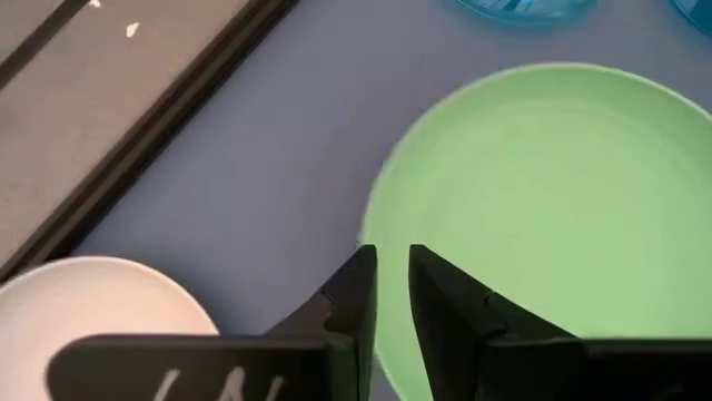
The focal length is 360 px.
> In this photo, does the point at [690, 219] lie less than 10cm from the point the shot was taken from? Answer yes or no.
No
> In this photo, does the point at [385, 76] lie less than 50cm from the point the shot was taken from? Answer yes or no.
Yes
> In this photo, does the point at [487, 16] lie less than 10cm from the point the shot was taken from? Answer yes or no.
No
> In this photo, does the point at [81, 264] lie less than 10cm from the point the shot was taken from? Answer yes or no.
No
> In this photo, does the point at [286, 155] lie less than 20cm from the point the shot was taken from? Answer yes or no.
No
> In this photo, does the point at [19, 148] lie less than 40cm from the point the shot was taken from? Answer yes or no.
Yes
